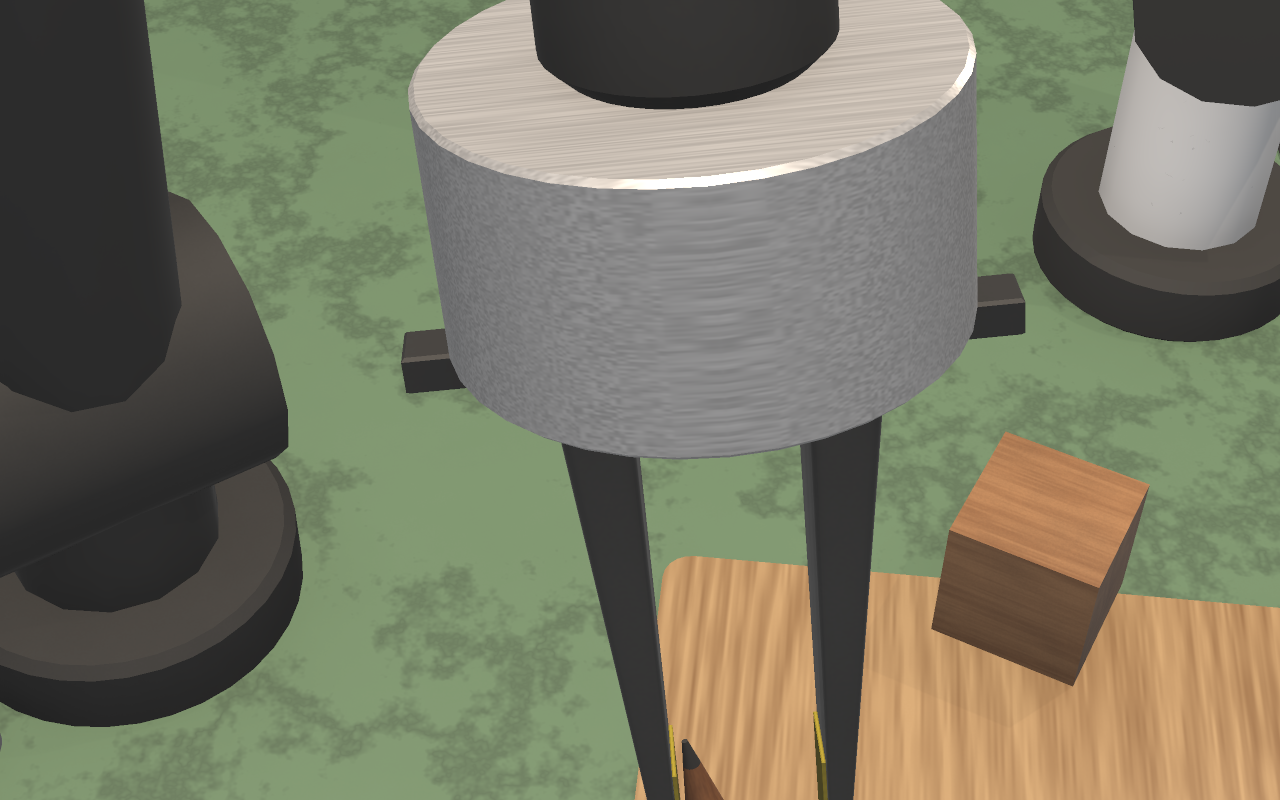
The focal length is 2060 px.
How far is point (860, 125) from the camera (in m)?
0.251
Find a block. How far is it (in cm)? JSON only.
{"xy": [1038, 557], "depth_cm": 73.7}
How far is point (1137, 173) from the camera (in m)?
0.885
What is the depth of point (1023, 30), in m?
1.074
